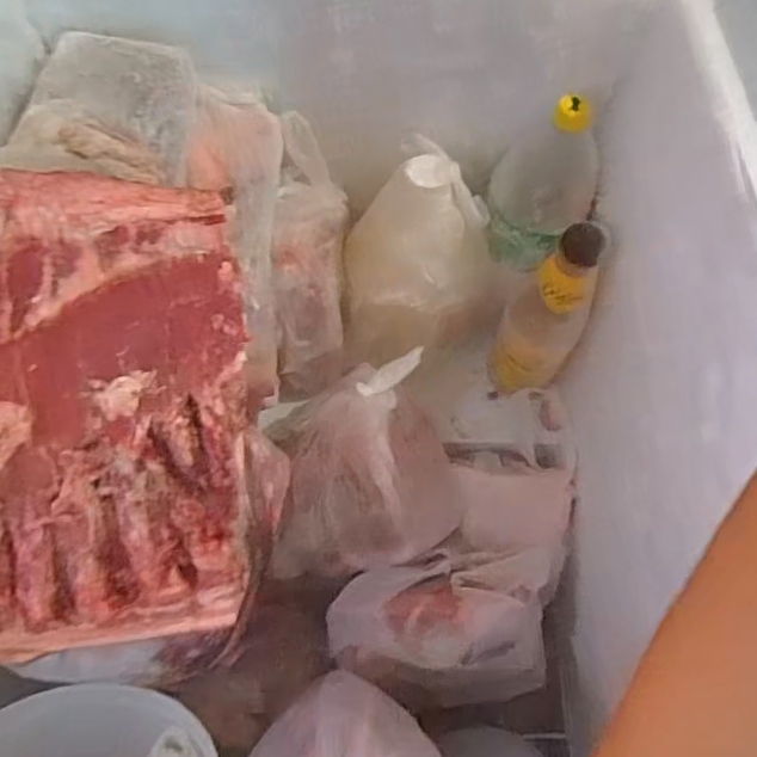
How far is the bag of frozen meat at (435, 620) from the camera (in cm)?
64.4
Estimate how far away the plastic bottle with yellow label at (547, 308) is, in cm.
71.1
